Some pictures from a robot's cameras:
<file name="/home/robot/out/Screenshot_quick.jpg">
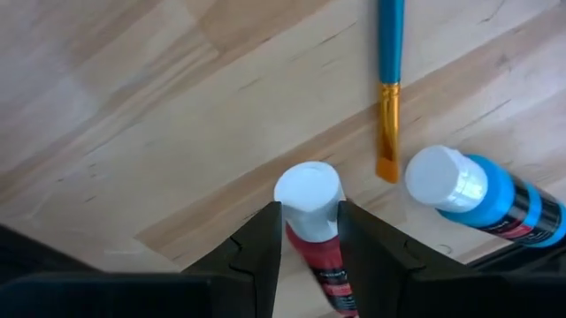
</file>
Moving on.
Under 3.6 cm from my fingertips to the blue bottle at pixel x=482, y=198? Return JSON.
{"answer": false}

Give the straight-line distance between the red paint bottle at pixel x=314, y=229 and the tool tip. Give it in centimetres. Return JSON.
{"answer_cm": 0.7}

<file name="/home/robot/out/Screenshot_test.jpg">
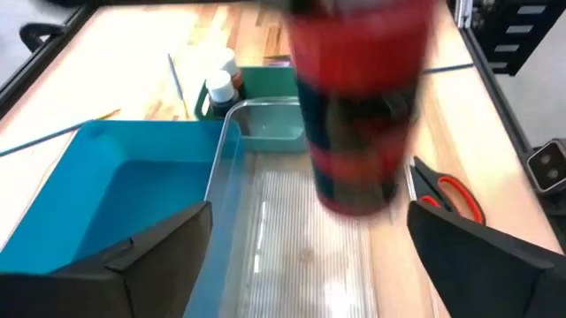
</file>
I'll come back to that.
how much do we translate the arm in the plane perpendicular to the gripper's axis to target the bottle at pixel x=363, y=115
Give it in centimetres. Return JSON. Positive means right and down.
{"right_cm": 0.9, "down_cm": -4.2}

